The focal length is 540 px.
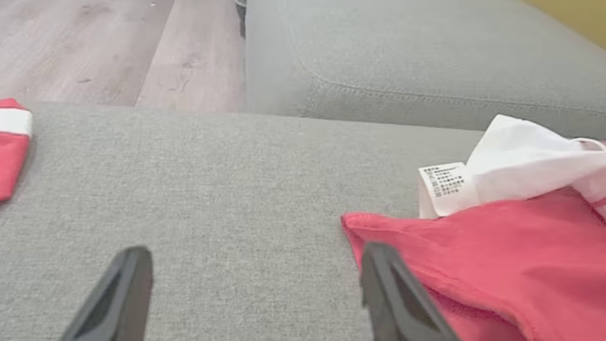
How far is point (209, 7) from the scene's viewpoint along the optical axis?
2.17 metres

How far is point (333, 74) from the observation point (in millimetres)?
686

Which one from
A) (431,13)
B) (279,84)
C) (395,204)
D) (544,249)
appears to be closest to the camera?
(544,249)

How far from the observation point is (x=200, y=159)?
1.204ft

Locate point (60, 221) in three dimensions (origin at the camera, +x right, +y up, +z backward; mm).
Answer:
(-134, -28, -285)

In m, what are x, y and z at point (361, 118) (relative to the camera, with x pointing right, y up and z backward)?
(0.069, 0.062, -0.674)

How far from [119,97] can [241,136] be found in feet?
3.34

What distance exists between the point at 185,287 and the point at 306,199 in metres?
0.11

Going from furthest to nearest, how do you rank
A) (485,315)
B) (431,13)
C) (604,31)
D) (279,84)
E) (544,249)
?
(604,31) > (431,13) > (279,84) > (544,249) > (485,315)

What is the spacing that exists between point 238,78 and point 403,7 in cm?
74.7

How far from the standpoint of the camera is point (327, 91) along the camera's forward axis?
26.50 inches

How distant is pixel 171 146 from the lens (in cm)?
37.9

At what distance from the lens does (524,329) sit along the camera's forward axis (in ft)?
0.66

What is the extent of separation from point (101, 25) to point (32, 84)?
53.4 cm

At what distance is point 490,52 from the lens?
0.77 meters

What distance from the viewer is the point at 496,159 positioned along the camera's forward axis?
1.132ft

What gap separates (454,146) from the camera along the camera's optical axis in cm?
44.4

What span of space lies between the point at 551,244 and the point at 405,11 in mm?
656

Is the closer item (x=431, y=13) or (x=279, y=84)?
(x=279, y=84)

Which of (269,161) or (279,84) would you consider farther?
(279,84)

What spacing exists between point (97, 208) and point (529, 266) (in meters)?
0.23

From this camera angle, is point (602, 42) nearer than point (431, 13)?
No

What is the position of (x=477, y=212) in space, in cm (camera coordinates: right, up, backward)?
(9.4, -2.3, -30.3)
